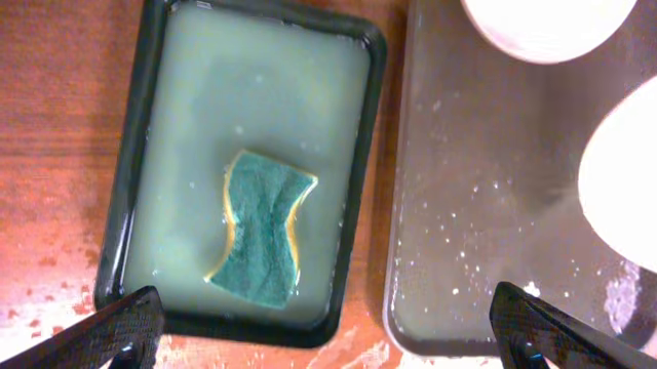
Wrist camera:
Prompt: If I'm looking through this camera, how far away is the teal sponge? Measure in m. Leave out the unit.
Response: 0.274

